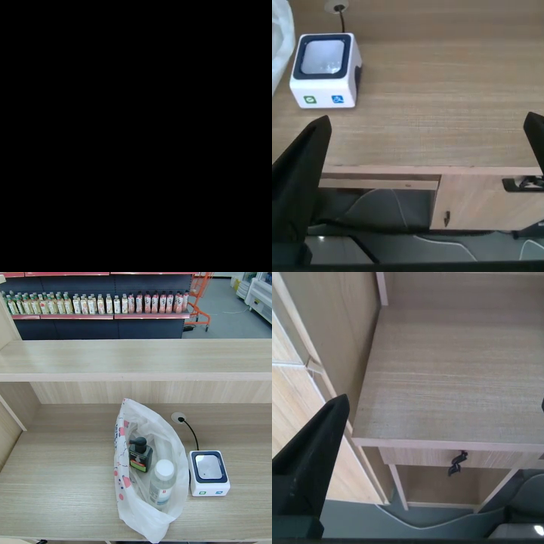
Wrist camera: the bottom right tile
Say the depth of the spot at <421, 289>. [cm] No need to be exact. 55 centimetres.
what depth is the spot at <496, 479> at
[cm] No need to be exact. 64 centimetres.
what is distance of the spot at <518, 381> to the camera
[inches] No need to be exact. 16 inches.
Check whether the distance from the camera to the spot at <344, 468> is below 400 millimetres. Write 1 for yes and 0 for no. 0
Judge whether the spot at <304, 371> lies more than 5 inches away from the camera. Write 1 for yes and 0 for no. 1
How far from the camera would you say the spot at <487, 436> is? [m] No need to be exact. 0.35 metres.
